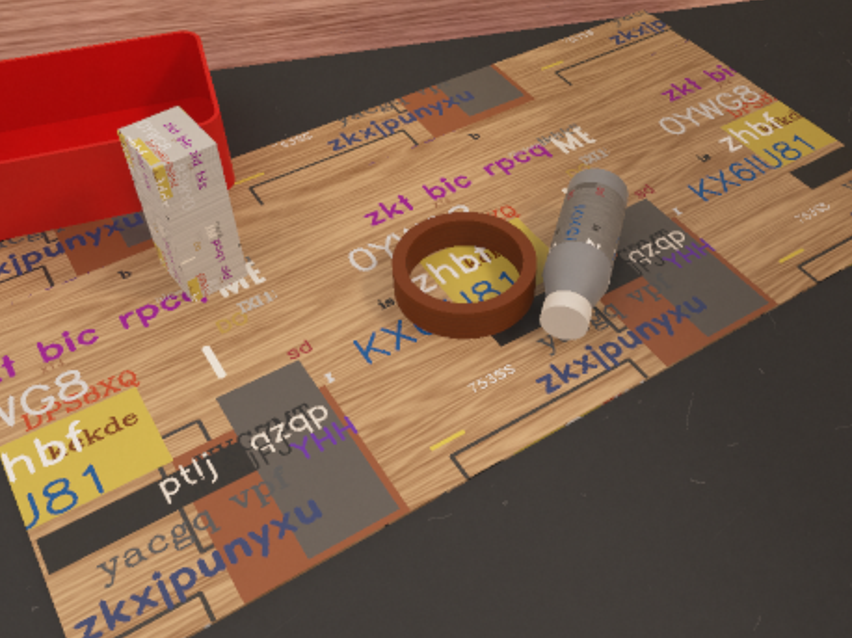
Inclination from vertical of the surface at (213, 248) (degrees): 0 degrees
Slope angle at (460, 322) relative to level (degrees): 89 degrees
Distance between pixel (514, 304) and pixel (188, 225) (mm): 204 millimeters
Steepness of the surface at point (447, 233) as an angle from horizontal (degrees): 89 degrees
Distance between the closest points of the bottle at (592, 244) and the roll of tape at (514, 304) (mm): 4 millimeters
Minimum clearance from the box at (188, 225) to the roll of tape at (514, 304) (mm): 98 millimeters
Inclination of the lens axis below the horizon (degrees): 48 degrees
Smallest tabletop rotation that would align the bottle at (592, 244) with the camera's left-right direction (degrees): 73 degrees
